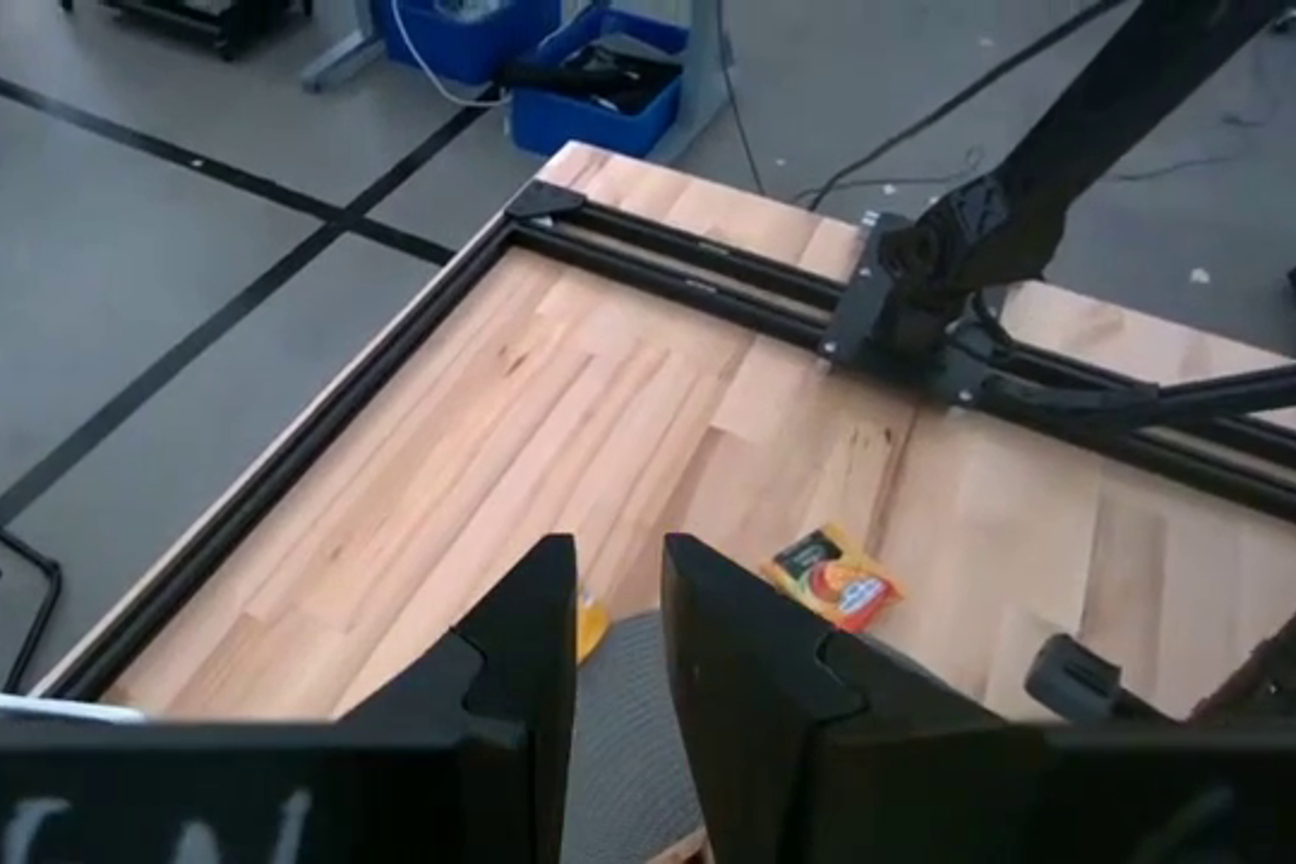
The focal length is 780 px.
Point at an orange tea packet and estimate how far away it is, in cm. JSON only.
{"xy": [824, 572], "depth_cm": 52.4}
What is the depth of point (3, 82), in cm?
264.1
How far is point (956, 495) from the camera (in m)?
0.57
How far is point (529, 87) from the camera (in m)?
2.25
